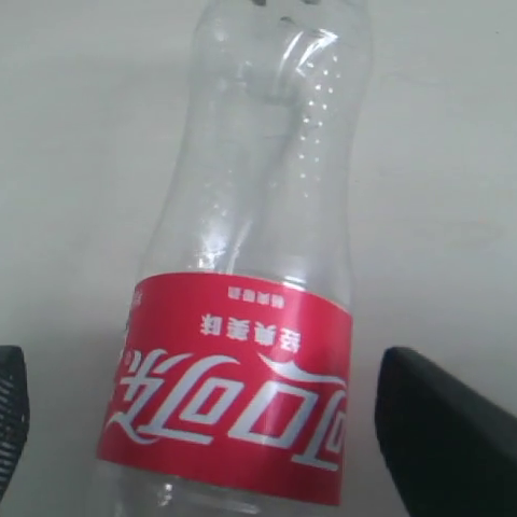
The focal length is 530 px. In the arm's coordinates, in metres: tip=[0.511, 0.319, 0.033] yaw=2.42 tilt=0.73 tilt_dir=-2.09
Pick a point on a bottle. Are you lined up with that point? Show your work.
Bottle: pixel (235, 400)
Where the gripper would land, going straight down: (207, 386)
Error right in the picture ≈ 0.007 m
Error up in the picture ≈ -0.003 m
Picture right, in the arm's axes = (cos(yaw), sin(yaw)) = (cos(2.42), sin(2.42)) = (-0.751, 0.661)
Picture up, in the arm's axes = (-sin(yaw), cos(yaw)) = (-0.661, -0.751)
Move = error right · picture right + error up · picture up = 0.007 · (-0.751, 0.661) + (-0.003) · (-0.661, -0.751) = (-0.003, 0.007) m
Goal = tip + move = (0.511, 0.319) + (-0.003, 0.007) = (0.508, 0.326) m
Distance to move = √((-0.003)² + 0.007²) = 0.008 m
Lined up (within 0.02 m)? 0.008 < 0.02, so yes
